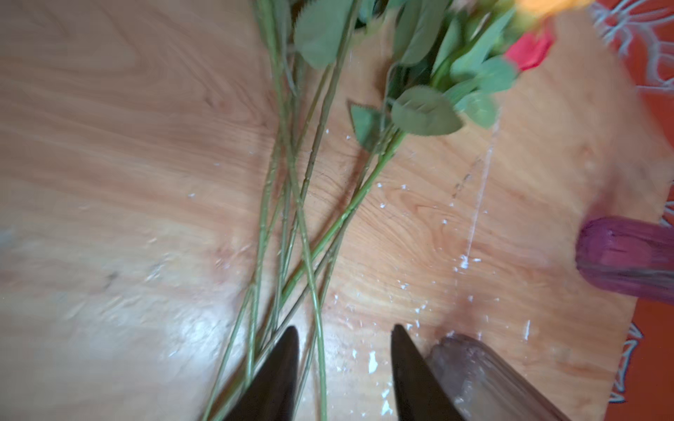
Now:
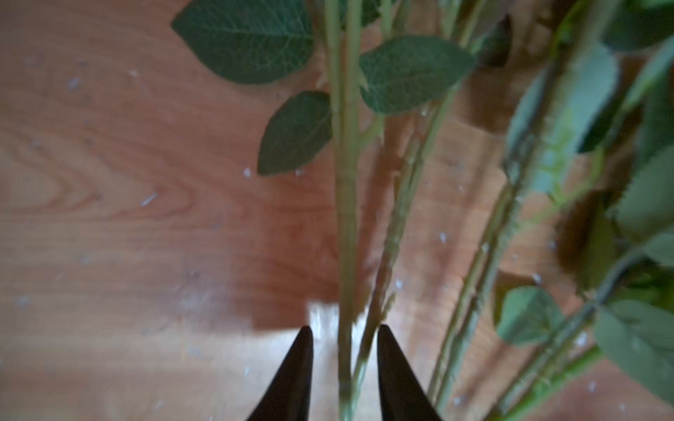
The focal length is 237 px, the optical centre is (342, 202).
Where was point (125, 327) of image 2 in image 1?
[255, 193]
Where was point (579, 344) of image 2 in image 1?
[464, 268]
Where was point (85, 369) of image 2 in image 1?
[230, 211]
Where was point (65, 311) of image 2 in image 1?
[232, 176]
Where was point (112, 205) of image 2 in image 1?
[268, 129]
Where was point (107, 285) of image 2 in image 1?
[254, 168]
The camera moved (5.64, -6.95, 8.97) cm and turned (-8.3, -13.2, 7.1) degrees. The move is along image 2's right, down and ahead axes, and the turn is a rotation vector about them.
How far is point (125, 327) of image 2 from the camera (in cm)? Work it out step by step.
Same point in image 1: (255, 193)
Lens distortion: small, but non-square pixels can throw off triangulation
Depth ≈ 8.8 cm
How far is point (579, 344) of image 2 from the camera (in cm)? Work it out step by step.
Same point in image 1: (464, 268)
Lens distortion: small, but non-square pixels can throw off triangulation
Depth ≈ 14.4 cm
